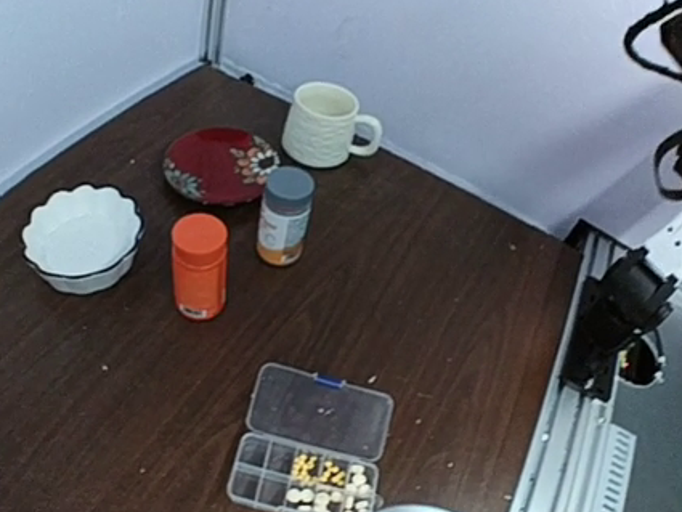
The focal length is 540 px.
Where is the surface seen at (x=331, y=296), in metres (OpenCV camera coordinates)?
(-0.011, 0.045, 0.611)

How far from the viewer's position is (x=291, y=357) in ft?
1.799

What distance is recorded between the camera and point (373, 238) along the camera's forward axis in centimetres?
68.5

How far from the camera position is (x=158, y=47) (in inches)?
31.71

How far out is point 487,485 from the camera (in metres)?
0.488

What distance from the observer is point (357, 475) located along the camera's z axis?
0.467 meters

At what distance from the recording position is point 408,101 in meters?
0.823

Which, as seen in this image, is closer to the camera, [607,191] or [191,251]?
[191,251]

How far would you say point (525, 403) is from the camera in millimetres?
560

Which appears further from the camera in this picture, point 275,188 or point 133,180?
point 133,180

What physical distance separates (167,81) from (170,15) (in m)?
0.109

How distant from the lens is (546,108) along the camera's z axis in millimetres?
714

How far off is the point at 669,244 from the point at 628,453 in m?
0.246

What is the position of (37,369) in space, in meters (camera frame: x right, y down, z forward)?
(-0.306, 0.109, 0.478)

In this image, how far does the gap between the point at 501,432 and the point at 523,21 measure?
52.8 cm

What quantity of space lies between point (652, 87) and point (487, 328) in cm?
39.6

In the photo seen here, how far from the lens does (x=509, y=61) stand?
0.702 m

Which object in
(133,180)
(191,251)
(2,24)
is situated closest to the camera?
(191,251)

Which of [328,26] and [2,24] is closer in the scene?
[2,24]

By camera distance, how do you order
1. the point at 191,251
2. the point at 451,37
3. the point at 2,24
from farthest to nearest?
the point at 451,37 > the point at 2,24 > the point at 191,251

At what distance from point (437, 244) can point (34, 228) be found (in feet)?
1.632

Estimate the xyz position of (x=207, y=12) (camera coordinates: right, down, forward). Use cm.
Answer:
(-24.0, -42.3, 86.6)

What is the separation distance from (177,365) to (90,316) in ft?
0.366
